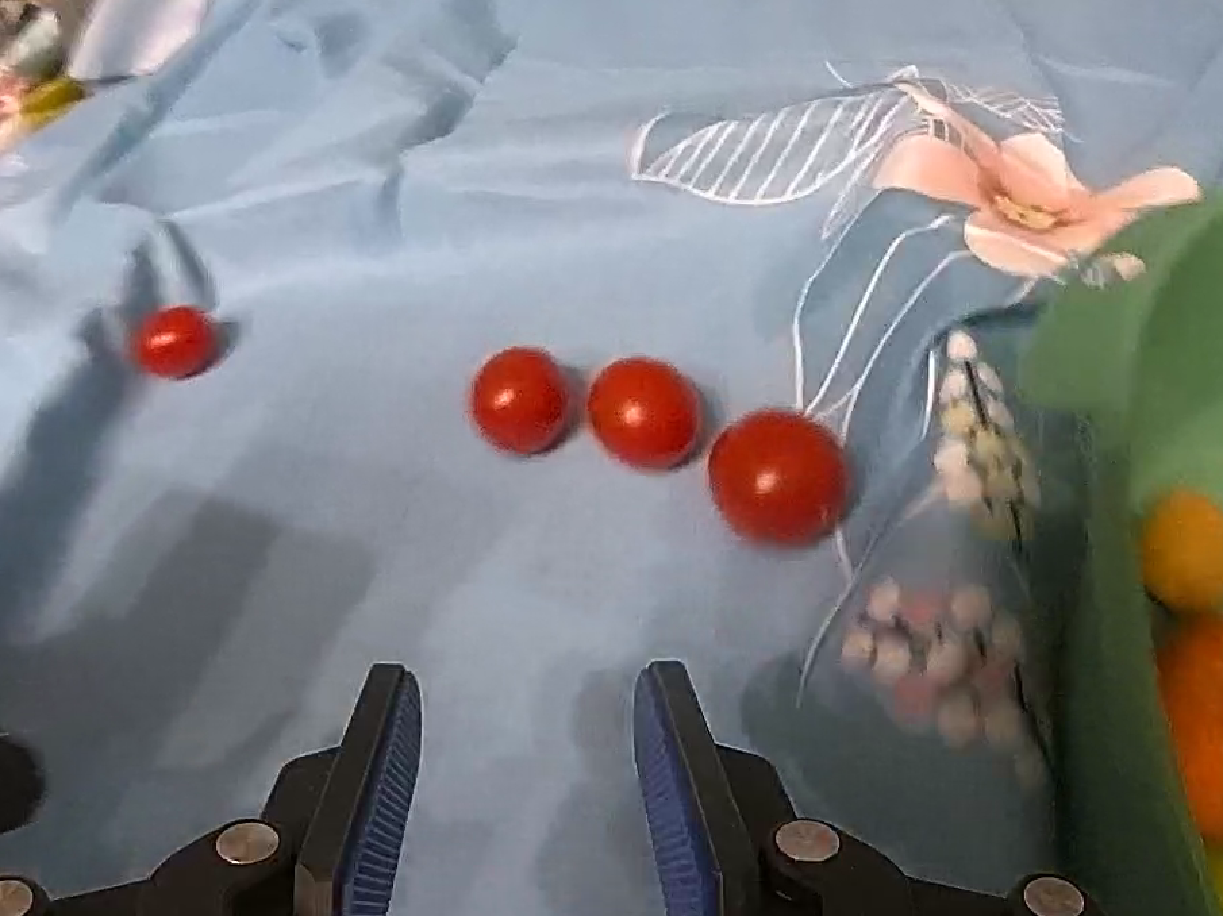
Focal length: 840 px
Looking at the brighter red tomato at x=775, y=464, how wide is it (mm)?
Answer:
30
